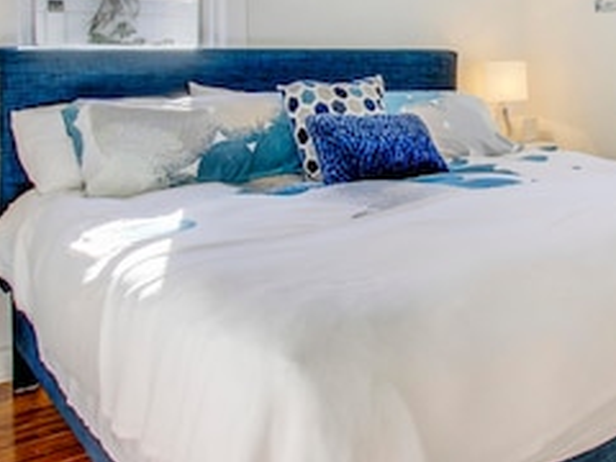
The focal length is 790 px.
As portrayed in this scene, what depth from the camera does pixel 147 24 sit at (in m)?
3.52

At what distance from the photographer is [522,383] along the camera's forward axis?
1468 millimetres

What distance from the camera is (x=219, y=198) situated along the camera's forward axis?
2.60 metres

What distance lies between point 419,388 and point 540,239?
1.87 feet

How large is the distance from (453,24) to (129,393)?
309 centimetres

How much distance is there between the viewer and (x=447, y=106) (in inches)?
133

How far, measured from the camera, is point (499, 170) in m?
2.82

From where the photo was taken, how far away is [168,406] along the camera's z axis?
161 cm

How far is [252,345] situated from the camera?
1409 millimetres

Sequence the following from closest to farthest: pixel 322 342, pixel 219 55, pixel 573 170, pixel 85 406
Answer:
1. pixel 322 342
2. pixel 85 406
3. pixel 573 170
4. pixel 219 55

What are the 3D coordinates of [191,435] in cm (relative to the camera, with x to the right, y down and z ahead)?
(-18, 34, 152)

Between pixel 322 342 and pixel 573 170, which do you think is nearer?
pixel 322 342

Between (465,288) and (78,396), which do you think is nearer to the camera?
(465,288)

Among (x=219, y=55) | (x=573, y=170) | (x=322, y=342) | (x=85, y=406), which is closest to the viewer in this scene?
(x=322, y=342)

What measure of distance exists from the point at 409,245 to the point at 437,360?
1.45 ft

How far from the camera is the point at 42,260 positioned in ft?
8.14

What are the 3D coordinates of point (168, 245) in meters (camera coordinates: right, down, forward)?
(-0.31, 0.02, 1.99)

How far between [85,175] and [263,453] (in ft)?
5.80

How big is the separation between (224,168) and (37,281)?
731 mm

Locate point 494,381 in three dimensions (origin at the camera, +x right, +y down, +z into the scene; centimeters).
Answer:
(34, 27, 144)

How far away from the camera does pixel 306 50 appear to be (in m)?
3.72

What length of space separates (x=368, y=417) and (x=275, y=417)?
141 mm

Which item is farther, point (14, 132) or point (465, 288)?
point (14, 132)
